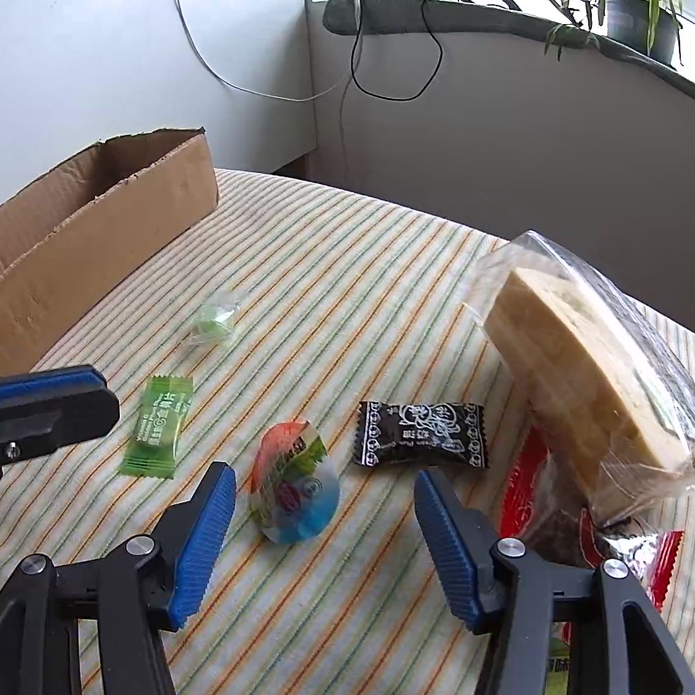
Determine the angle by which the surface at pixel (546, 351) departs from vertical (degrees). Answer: Approx. 21 deg.
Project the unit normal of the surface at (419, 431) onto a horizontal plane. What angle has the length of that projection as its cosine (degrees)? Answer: Approx. 84 deg.
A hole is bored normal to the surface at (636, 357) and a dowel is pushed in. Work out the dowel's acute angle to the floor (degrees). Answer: Approx. 85 deg.
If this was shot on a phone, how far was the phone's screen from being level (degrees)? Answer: Approx. 41 deg.
